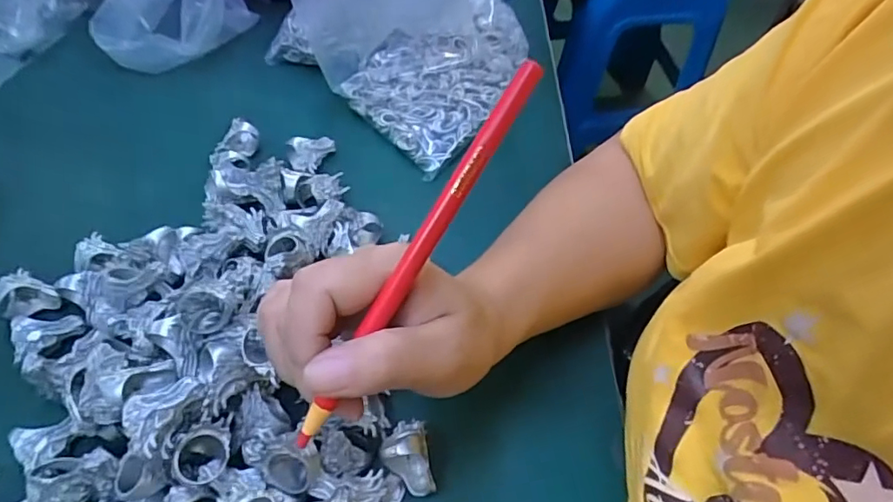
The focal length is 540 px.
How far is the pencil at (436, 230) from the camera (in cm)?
20.5
